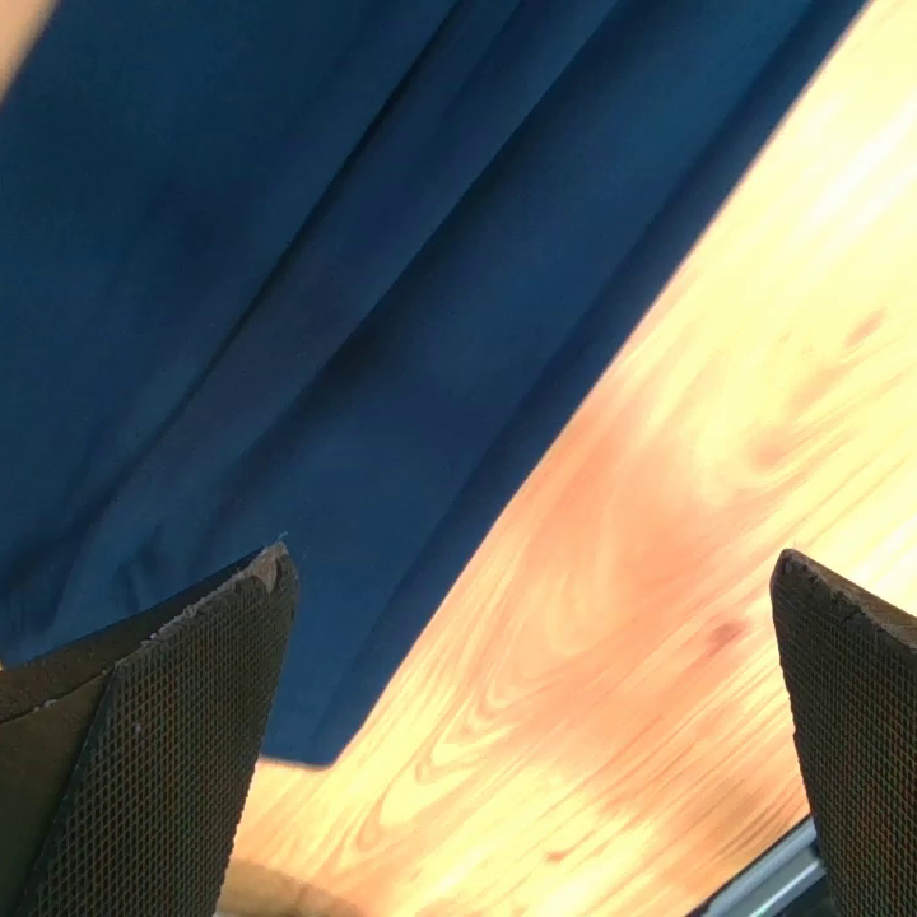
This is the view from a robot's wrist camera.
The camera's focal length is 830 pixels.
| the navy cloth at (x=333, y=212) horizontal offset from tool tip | Left: 5.6 centimeters. |
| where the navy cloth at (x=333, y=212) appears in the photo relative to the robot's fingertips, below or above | Above. |
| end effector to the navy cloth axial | 11.9 centimeters. |
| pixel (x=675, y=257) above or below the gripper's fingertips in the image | Above. |
